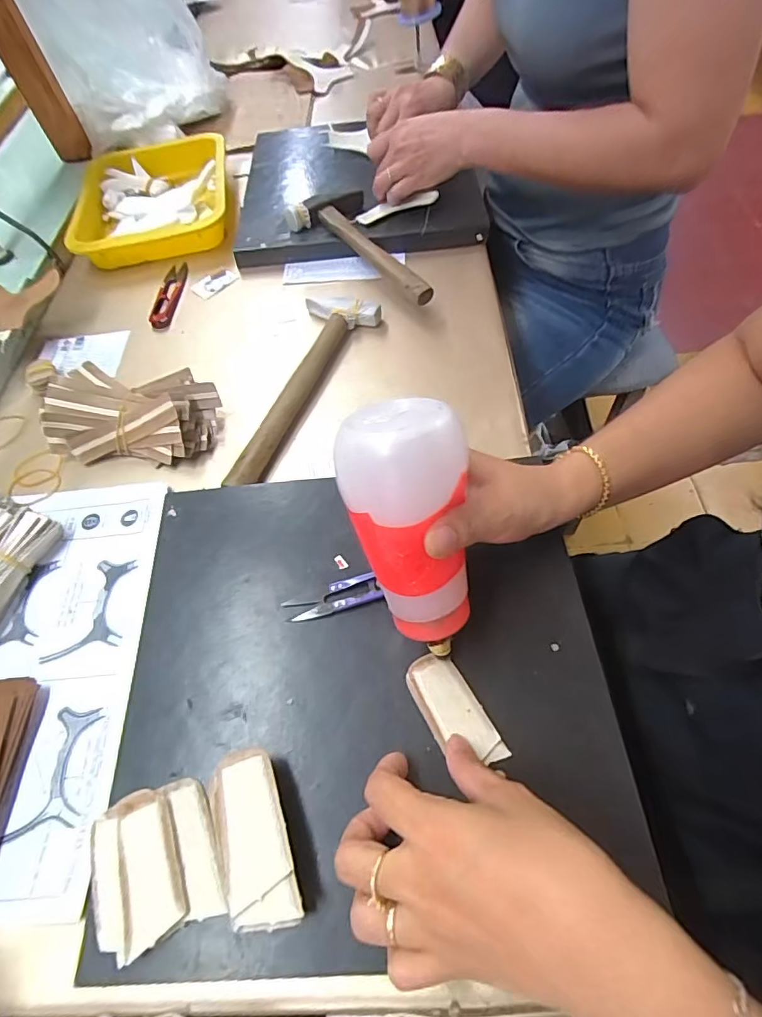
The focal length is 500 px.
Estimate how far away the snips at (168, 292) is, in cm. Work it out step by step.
Edge pixels: (183, 263), (157, 331)
Real span ~ 8.6 cm
Apparent span = sqrt((183 - 157)**2 + (331 - 263)**2) = 73 px
Depth = focal length * real span / apparent span = 500 * 8.6 / 73 = 58.9 cm
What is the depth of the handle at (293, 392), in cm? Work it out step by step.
Edge pixels: (346, 319), (236, 486)
Real span ~ 18.9 cm
Apparent span = sqrt((346 - 236)**2 + (486 - 319)**2) = 200 px
Depth = focal length * real span / apparent span = 500 * 18.9 / 200 = 47.2 cm
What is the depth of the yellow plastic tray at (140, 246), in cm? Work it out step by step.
Edge pixels: (64, 235), (228, 201)
Real span ~ 22.8 cm
Apparent span = sqrt((228 - 64)**2 + (235 - 201)**2) = 167 px
Depth = focal length * real span / apparent span = 500 * 22.8 / 167 = 68.3 cm
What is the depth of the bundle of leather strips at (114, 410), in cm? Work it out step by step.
Edge pixels: (39, 409), (220, 409)
Real span ~ 16.7 cm
Apparent span = 220 - 39 = 181 px
Depth = focal length * real span / apparent span = 500 * 16.7 / 181 = 46.1 cm
